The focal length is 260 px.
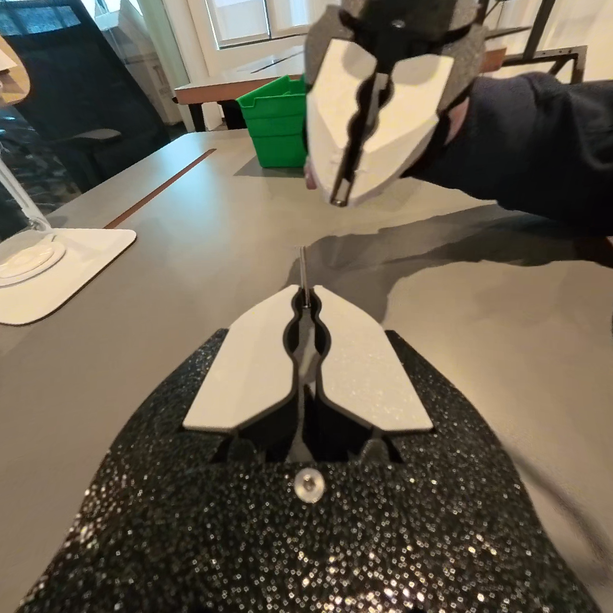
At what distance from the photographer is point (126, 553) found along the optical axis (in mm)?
41

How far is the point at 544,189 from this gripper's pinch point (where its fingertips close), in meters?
0.223

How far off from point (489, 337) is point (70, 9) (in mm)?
1570

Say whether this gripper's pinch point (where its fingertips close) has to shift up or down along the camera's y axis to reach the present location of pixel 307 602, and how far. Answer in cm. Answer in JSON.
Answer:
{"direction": "down", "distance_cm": 5.2}

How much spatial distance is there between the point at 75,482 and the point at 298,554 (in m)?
0.188

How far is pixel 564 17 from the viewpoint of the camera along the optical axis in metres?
2.363

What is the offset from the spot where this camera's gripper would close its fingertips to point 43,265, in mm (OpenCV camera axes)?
(-320, -41, 169)

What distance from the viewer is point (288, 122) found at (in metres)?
0.394

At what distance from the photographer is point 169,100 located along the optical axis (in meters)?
3.425

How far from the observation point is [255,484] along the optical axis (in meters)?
0.050

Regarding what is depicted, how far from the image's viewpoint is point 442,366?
17.6 cm

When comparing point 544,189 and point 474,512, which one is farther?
point 544,189

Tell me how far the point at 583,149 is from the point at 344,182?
19.5cm

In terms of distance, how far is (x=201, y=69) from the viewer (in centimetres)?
339.5

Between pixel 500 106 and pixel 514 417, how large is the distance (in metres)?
0.210

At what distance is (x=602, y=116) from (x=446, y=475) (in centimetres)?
27.7

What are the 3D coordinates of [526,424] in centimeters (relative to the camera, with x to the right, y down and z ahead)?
(12.5, 6.7, 14.6)

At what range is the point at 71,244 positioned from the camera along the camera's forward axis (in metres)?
0.351

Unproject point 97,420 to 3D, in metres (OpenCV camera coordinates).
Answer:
(-0.145, 0.079, 0.178)

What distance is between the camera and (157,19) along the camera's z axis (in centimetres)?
290.4

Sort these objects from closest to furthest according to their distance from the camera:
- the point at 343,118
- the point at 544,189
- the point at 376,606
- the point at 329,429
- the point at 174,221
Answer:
the point at 376,606
the point at 329,429
the point at 343,118
the point at 544,189
the point at 174,221

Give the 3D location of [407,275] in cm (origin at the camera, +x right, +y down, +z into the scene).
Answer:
(9.4, -2.9, 23.9)

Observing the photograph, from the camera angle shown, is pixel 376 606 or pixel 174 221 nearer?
pixel 376 606

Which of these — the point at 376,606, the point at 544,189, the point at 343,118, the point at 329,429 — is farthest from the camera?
the point at 544,189

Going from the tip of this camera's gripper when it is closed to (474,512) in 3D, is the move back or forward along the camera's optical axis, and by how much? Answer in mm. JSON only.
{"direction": "back", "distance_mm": 97}

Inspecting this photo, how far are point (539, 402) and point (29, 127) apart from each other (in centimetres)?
404.6

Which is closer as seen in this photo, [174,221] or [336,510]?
[336,510]
